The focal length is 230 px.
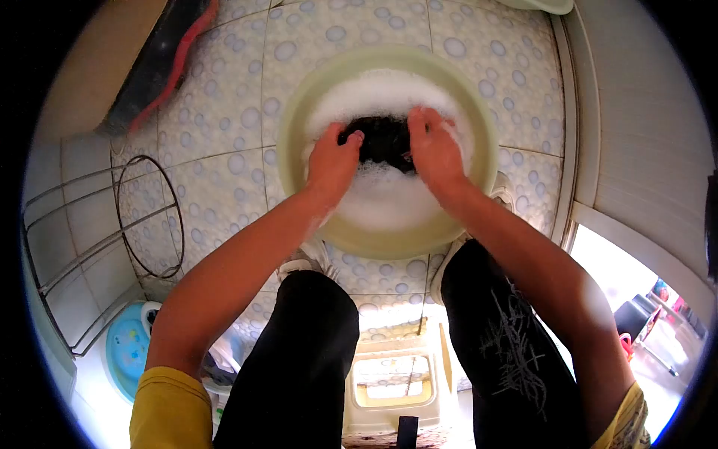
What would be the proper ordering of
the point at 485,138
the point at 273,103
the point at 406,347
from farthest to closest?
the point at 406,347
the point at 273,103
the point at 485,138

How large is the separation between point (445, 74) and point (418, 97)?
2.09 inches

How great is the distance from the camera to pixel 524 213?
0.405 m

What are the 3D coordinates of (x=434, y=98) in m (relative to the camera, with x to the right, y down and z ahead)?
(0.088, -0.186, 0.282)

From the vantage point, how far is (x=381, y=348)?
420mm

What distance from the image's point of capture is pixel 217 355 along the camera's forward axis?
1.259 ft

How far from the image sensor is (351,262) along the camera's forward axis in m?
0.433

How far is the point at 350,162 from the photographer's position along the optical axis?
0.255 metres

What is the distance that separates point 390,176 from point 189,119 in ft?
1.406

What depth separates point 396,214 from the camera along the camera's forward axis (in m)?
0.339

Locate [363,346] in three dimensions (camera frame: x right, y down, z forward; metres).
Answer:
(-0.019, 0.240, 0.431)

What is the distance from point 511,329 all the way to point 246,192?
0.457 metres

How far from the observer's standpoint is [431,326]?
1.483ft

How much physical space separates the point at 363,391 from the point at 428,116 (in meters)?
0.695

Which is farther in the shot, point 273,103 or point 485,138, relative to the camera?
point 273,103

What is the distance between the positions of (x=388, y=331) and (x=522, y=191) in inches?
16.74

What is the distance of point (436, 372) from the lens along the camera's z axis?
36.3 centimetres

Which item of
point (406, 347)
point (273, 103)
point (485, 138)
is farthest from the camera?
point (406, 347)

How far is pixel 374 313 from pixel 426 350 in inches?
5.48

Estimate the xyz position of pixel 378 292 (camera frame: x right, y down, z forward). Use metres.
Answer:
(0.012, 0.129, 0.459)

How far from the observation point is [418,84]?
27.7cm
